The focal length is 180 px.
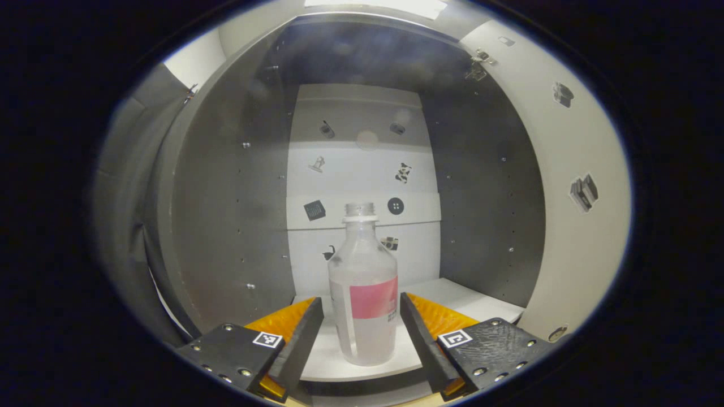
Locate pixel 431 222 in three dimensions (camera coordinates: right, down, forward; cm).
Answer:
(17.4, 4.7, 41.9)

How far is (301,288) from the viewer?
0.351 metres

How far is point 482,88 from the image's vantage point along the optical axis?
213mm

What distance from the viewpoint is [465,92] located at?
267mm

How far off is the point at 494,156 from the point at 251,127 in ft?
1.205

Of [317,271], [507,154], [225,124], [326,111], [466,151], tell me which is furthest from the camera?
[326,111]

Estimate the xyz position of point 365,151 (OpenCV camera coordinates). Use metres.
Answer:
(0.011, -0.145, 0.413)

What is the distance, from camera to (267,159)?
0.234 metres

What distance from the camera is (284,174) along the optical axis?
1.164 feet

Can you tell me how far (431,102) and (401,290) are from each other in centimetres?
56.2

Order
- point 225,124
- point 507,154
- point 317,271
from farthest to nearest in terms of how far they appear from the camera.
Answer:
point 317,271 > point 507,154 > point 225,124

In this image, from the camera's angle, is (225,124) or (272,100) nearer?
(225,124)

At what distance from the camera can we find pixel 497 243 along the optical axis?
24.2 centimetres

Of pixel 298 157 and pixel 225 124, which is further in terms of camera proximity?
pixel 298 157

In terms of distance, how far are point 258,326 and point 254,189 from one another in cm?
16.7

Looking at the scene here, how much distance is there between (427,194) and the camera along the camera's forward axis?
0.424 meters

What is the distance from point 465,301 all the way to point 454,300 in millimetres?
23

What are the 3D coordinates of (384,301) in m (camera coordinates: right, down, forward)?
(0.019, 0.087, 0.126)

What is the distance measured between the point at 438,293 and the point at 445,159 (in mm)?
348

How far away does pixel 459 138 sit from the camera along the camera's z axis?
1.090 ft

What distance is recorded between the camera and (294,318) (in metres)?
0.100

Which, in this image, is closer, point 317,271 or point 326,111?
point 317,271

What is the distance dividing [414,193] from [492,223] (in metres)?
0.204
